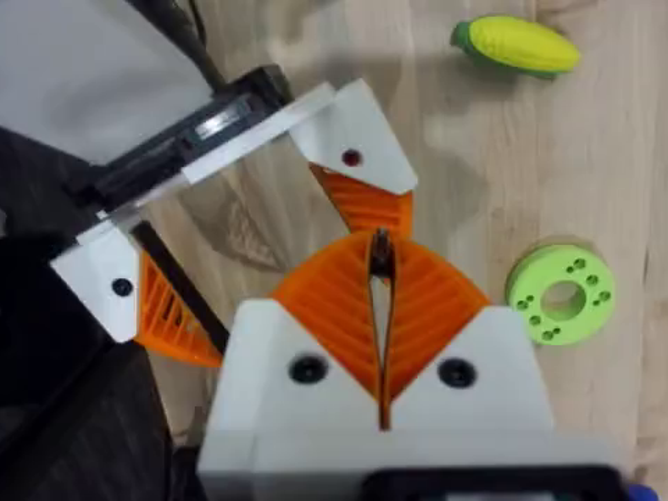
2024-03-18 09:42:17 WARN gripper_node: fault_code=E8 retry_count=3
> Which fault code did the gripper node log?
The gripper node logged fault code E8.
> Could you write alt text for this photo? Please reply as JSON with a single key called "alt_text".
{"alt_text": "Two white and orange robotic grippers above a wooden tabletop with a toy corn cob and a green ring."}
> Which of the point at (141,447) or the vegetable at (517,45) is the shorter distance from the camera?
It looks like the vegetable at (517,45) is nearer.
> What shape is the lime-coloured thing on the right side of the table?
A round ring with a central hole
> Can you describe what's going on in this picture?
Two grippers with white mounts and orange ribbed fingers reach over a light wooden surface, one in the foreground and another at the left. A toy ear of corn and a bright green ring lie on the wood to the right. Dark material and a pale grey area fill the left edge of the view.
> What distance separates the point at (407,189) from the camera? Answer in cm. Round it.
23 cm.
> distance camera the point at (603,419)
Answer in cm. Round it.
47 cm.
